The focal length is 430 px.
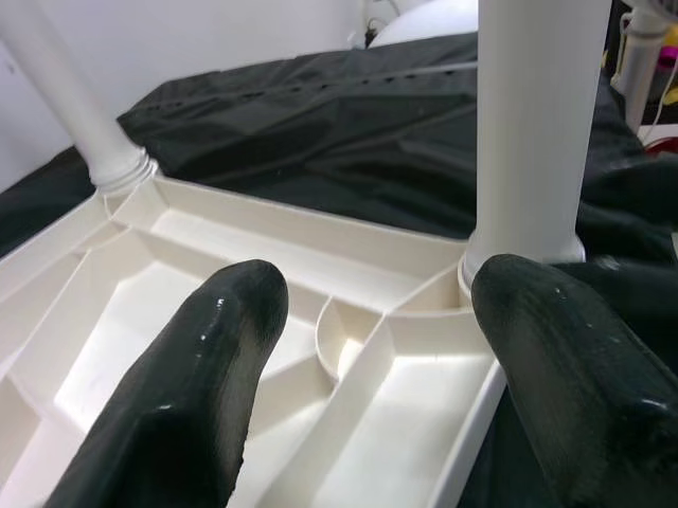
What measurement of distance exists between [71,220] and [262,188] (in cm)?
14.3

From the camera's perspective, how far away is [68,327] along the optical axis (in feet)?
0.837

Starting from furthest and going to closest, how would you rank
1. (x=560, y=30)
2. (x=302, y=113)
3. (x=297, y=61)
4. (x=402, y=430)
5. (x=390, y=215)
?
(x=297, y=61), (x=302, y=113), (x=390, y=215), (x=402, y=430), (x=560, y=30)

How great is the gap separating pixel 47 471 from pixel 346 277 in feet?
0.536

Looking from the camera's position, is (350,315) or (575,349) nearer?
(575,349)

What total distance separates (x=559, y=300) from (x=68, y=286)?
28.9 centimetres

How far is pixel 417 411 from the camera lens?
163 mm

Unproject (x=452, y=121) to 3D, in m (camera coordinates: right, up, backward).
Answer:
(0.071, 0.092, -0.292)

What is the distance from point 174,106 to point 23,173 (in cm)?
20.0

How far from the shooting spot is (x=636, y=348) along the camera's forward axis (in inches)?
2.40

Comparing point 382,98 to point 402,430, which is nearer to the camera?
point 402,430

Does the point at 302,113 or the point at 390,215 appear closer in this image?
the point at 390,215

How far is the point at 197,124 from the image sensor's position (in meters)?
0.445

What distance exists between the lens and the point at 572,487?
0.212ft

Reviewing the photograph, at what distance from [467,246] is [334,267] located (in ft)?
0.269

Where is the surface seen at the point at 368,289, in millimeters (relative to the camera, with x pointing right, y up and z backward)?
(10, -17, -221)

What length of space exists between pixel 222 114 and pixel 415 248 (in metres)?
0.322

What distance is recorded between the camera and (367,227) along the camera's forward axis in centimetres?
22.3

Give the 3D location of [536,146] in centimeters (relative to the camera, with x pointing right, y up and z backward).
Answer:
(6.0, 3.5, -13.8)

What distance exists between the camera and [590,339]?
64 mm

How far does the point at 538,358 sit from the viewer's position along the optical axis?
73 millimetres

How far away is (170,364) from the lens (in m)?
0.061

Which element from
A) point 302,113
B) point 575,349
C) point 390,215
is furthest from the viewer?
point 302,113
